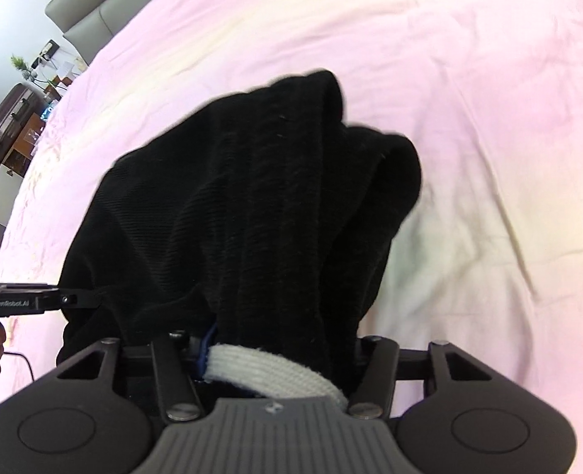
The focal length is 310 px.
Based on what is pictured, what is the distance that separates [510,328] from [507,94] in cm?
18.6

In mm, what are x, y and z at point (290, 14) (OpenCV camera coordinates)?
(5, -327, 369)

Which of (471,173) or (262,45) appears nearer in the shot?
(471,173)

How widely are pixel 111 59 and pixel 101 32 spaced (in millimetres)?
626

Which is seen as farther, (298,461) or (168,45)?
(168,45)

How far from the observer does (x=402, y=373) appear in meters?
0.084

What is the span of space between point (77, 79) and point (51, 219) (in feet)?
2.186

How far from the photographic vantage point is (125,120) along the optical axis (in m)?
0.492

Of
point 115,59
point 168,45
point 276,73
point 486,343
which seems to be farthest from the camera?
point 115,59

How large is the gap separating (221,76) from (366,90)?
226 mm

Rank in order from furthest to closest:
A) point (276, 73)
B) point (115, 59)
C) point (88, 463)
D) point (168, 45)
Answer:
point (115, 59), point (168, 45), point (276, 73), point (88, 463)

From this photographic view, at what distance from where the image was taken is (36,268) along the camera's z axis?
1.488 ft

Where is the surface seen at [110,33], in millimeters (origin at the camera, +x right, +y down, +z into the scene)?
(-776, -921, 979)

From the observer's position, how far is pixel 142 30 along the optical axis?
61.6 centimetres

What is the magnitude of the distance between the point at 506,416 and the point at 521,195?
169 millimetres

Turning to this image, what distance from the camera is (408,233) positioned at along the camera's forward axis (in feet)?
0.621

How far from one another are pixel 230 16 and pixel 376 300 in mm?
547

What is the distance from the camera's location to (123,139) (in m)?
0.458

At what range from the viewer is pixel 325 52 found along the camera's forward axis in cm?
30.7

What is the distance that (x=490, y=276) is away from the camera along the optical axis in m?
0.155

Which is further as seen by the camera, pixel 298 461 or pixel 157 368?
pixel 157 368

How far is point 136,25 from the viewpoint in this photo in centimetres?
64.3

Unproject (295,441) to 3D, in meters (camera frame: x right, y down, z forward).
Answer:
(0.001, 0.037, 0.047)
